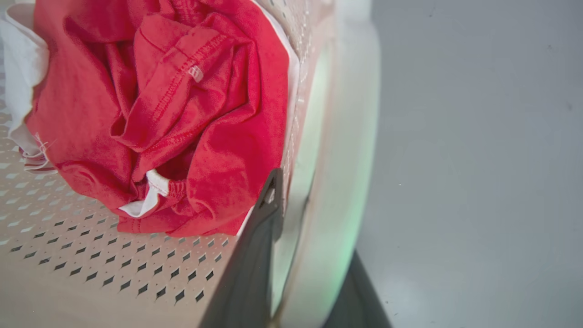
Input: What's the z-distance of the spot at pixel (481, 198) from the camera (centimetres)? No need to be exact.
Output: Approx. 37 cm
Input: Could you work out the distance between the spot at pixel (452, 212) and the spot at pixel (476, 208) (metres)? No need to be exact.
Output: Approx. 0.04 m
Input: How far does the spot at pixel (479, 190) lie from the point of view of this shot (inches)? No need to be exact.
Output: Approx. 14 in
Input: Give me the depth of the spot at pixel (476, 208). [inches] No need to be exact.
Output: Approx. 15 in
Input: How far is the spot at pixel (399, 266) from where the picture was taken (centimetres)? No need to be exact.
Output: Approx. 42 cm
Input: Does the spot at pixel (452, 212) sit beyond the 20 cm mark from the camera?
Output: Yep
